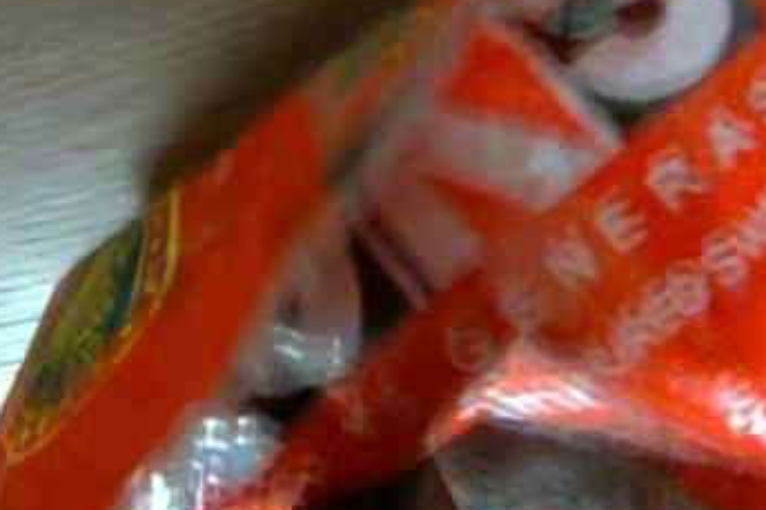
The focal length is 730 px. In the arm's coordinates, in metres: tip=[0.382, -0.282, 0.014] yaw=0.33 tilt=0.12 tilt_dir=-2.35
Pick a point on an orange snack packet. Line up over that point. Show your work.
Orange snack packet: pixel (560, 306)
Going straight down, the gripper lands at: (389, 363)
Error right in the image ≈ 0.019 m
Error up in the image ≈ 0.031 m
Image right, in the arm's axes = (cos(yaw), sin(yaw)) = (cos(0.33), sin(0.33)) = (0.946, 0.324)
Image up, in the arm's axes = (-sin(yaw), cos(yaw)) = (-0.324, 0.946)
Move = error right × image right + error up × image up = 0.019 × (0.946, 0.324) + 0.031 × (-0.324, 0.946) = (0.008, 0.035) m
Goal = tip + move = (0.382, -0.282) + (0.008, 0.035) = (0.390, -0.247) m
Distance to move = √(0.008² + 0.035²) = 0.036 m
Already lined up (within 0.02 m)? 0.036 ≥ 0.02, so no
